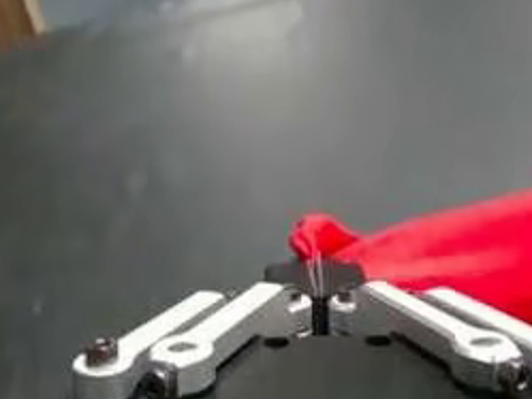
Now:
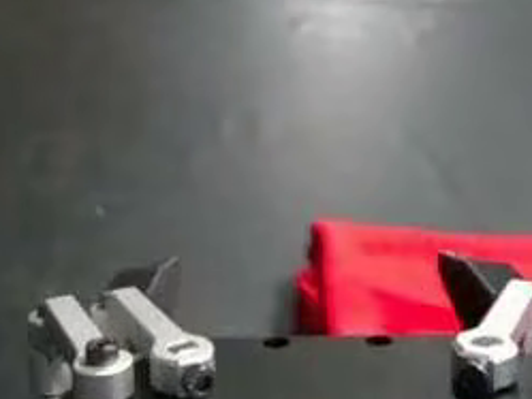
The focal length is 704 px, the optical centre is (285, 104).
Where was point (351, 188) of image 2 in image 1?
[254, 210]
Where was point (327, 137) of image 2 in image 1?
[225, 165]
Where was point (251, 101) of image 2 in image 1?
[150, 149]
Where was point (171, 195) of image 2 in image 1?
[100, 268]
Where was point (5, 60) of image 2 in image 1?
out of view
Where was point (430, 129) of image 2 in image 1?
[313, 126]
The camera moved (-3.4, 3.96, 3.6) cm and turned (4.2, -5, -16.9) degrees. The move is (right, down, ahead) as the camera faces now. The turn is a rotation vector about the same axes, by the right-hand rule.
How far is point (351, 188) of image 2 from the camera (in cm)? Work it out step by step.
In image 1: (254, 210)
Lens distortion: small
Corrected for the turn = (254, 210) rotated by (-4.2, 5, 16.9) degrees = (277, 258)
Disparity in x = 277 − 351 = -74 px
Pixels from centre = 277 − 285 = -8 px
Depth = (focal length × move right − pixels from centre × move ahead) / disparity = (704 × (-3.4) − (-8) × 3.6) / (-74) = (-2393.6 − (-28.8)) / (-74) = -2364.8 / (-74) = 32.0 cm
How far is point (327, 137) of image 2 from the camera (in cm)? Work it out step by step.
In image 1: (225, 165)
Lens distortion: small
Corrected for the turn = (225, 165) rotated by (-4.2, 5, 16.9) degrees = (263, 205)
Disparity in y = 205 − 137 = 68 px
Pixels from centre = 205 − 104 = 101 px
Depth = (focal length × move down − pixels from centre × move ahead) / disparity = (704 × 3.96 − 101 × 3.6) / 68 = (2787.84 − 363.6) / 68 = 2424.24 / 68 = 35.7 cm
